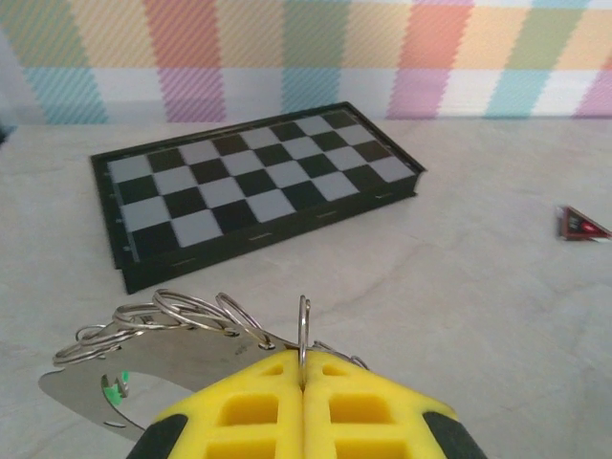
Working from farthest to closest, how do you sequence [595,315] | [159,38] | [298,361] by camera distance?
[159,38], [595,315], [298,361]

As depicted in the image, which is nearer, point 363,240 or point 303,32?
point 363,240

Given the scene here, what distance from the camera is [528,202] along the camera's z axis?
488 mm

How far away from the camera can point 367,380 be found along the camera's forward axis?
0.075m

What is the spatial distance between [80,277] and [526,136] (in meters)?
0.658

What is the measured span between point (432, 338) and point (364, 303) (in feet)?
0.227

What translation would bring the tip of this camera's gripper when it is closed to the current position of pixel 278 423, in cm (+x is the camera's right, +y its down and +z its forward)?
(-0.4, -0.3, -3.1)

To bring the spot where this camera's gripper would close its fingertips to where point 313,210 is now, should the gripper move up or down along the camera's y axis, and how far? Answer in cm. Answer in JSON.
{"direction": "up", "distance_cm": 5.6}

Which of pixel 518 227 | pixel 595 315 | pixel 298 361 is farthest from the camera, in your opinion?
pixel 518 227

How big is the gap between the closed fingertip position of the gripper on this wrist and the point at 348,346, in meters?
0.255

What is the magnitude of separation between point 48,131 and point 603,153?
0.839 m

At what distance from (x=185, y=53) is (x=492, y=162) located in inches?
18.29

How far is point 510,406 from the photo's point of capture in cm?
30.6

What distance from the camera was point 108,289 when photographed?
1.183 feet

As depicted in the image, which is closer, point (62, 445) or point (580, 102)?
point (62, 445)

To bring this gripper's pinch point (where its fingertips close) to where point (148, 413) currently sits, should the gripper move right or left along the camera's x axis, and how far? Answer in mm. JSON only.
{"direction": "left", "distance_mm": 118}

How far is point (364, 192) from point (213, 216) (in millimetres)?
169

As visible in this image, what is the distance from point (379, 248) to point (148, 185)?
0.857ft

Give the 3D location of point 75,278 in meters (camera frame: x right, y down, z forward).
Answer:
(-0.222, 0.047, 0.366)

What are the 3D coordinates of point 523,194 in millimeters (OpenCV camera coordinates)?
(299, -48, 499)

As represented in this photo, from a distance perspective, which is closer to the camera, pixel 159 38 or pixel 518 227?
pixel 518 227

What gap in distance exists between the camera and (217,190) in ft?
1.333

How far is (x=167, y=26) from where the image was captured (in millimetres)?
487

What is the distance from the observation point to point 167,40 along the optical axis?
499 mm

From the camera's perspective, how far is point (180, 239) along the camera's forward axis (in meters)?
0.356

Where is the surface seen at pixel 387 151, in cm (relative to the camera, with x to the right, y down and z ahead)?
(11.1, -10.1, 47.7)

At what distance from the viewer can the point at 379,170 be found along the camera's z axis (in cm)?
44.8
